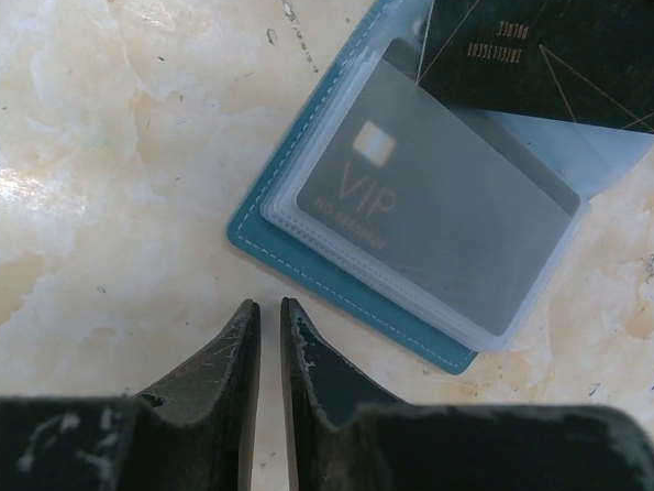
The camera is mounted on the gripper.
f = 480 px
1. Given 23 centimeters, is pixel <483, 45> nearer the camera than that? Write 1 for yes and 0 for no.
1
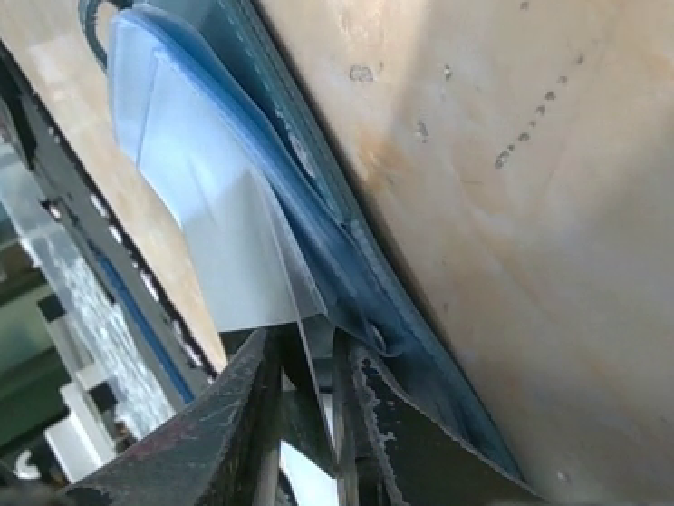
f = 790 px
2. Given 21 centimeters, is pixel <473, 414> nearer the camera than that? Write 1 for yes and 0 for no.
1
